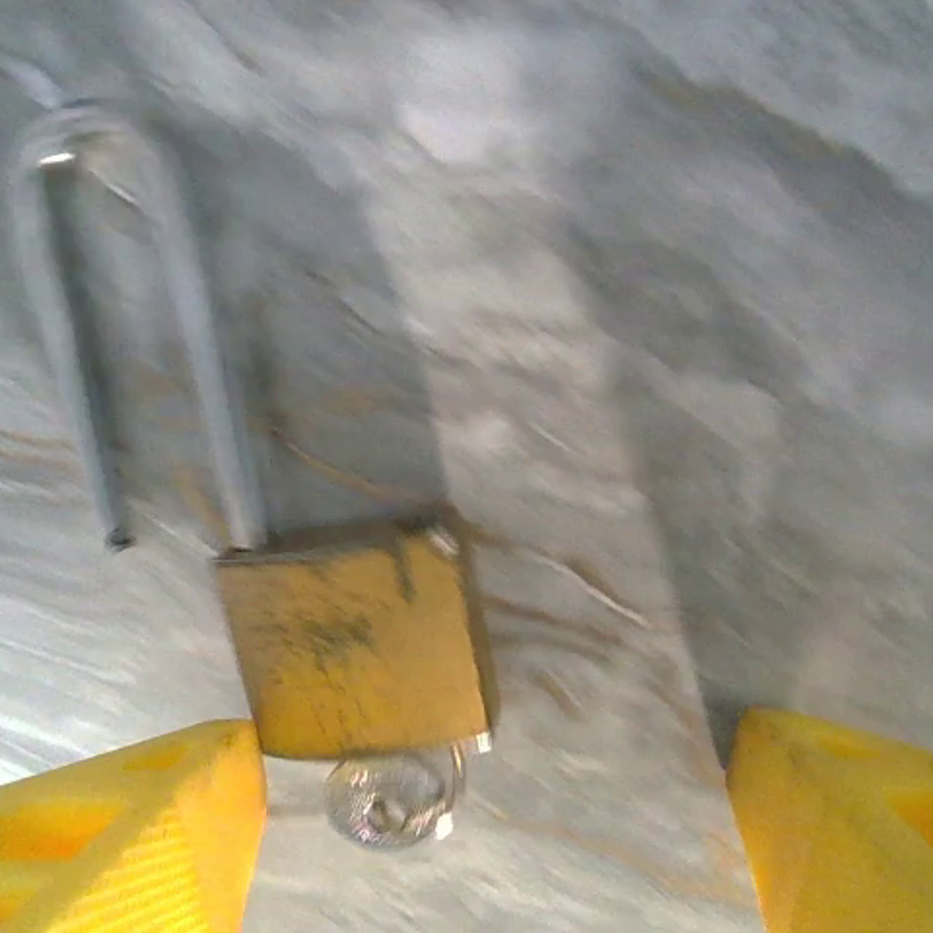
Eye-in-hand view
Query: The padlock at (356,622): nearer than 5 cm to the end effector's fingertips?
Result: Yes.
